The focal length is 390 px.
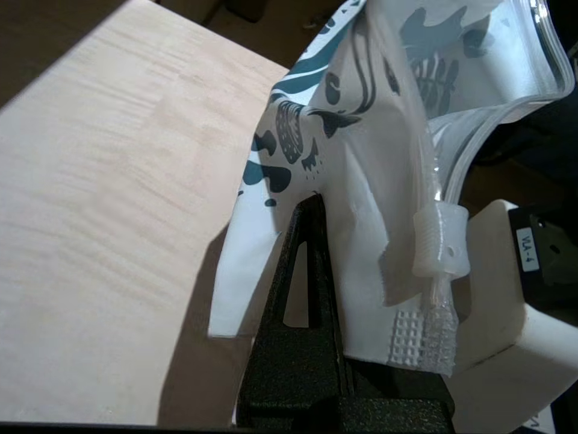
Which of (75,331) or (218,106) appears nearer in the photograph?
(75,331)

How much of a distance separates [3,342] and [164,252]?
0.095m

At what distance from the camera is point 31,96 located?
281mm

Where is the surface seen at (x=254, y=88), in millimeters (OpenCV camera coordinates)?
(-34, -126, 388)

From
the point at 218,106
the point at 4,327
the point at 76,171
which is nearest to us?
the point at 4,327

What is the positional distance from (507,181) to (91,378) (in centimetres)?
182.0

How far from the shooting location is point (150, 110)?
318 mm

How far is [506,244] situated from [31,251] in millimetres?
331

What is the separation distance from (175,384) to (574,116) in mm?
1598

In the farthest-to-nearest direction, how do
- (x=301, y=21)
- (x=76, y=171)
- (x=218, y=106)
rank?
1. (x=301, y=21)
2. (x=218, y=106)
3. (x=76, y=171)

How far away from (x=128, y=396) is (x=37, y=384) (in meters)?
0.042

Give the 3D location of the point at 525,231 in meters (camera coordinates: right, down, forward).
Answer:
(0.184, 0.012, 0.304)

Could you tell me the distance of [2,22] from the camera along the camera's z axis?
0.311 meters

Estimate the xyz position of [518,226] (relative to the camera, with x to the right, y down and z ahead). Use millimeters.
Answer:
(183, 8, 311)

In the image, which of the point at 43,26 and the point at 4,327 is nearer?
the point at 4,327

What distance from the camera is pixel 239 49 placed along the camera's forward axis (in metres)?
0.416

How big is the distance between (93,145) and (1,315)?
0.129 metres

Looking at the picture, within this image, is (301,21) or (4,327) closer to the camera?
(4,327)

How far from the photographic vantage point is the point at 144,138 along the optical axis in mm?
299

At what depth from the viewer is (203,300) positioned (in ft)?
0.805

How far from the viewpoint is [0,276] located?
0.682 ft

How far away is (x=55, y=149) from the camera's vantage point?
26.4cm

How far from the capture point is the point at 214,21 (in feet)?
5.733
